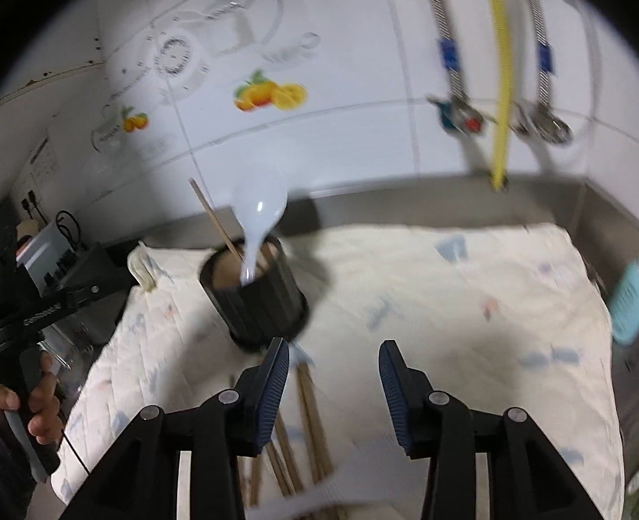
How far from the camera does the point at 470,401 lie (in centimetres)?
20.5

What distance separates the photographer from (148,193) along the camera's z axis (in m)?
0.428

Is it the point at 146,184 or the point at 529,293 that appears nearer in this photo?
the point at 529,293

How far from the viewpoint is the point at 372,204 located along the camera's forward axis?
36.9cm

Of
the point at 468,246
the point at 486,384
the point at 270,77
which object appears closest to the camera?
the point at 486,384

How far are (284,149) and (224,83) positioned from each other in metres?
0.137

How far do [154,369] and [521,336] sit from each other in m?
0.489

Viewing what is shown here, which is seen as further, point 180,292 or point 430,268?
point 180,292

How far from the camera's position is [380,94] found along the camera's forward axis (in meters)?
0.296

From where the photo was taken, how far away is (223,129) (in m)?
0.349

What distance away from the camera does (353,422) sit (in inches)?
8.81

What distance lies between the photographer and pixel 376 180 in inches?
14.52

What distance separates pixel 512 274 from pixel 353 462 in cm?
30.4

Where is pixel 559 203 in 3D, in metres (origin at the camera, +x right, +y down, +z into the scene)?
(0.386, -0.099, 0.303)

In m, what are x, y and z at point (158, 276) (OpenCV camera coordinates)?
(-0.338, 0.030, 0.495)

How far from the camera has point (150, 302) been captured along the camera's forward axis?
45.8 cm

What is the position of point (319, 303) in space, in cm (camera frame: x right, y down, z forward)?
(0.0, 5.9, 36.2)

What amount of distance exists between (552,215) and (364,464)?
0.450 m

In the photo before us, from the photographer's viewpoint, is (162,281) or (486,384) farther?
(162,281)

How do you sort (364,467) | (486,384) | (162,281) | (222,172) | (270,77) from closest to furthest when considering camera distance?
(364,467)
(486,384)
(270,77)
(222,172)
(162,281)

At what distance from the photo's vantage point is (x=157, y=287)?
493 mm

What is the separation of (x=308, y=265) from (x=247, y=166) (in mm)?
180

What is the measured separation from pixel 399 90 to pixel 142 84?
1.284 ft
